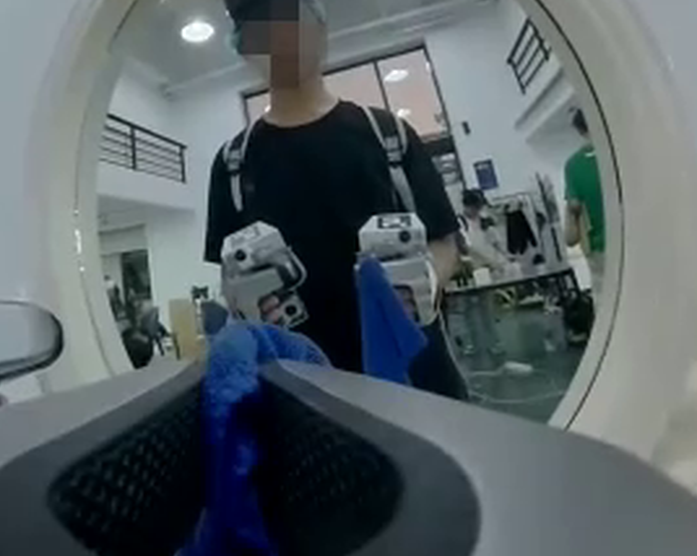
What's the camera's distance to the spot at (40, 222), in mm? 287 millimetres
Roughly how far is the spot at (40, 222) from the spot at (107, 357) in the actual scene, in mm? 141 millimetres
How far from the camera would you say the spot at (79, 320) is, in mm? 303 millimetres
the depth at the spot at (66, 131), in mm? 287 millimetres
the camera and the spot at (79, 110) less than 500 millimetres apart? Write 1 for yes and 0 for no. 1
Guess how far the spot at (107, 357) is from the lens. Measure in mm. 318 millimetres
